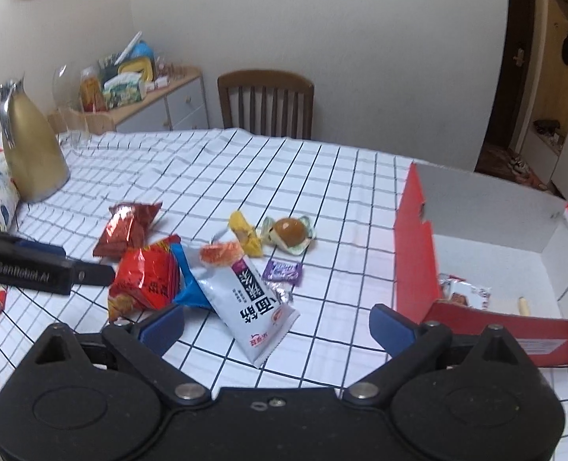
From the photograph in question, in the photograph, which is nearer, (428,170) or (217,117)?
(428,170)

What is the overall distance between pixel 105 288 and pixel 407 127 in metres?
1.186

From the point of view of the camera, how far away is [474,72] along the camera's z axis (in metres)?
0.852

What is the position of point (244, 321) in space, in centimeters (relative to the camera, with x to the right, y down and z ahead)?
(-3.6, 8.1, 25.5)

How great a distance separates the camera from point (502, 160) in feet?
6.874

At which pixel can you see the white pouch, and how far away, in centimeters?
(253, 300), 25.9 centimeters

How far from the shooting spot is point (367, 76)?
39.49 inches

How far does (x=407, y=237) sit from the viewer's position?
0.299m

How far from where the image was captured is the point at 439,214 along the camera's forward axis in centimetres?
35.3

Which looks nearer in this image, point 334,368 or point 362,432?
point 362,432

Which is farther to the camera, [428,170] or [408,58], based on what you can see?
[408,58]

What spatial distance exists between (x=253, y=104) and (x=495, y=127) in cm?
243.0

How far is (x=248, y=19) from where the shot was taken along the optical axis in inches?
36.98

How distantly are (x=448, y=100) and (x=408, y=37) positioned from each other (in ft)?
0.992

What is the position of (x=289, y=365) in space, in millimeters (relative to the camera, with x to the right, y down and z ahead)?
(5, 124, 251)

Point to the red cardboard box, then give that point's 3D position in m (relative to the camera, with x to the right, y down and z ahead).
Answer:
(414,252), at (0.126, 0.021, 0.264)

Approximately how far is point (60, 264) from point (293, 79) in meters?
1.047

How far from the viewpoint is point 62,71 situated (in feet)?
2.109

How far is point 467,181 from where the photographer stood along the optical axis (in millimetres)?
313
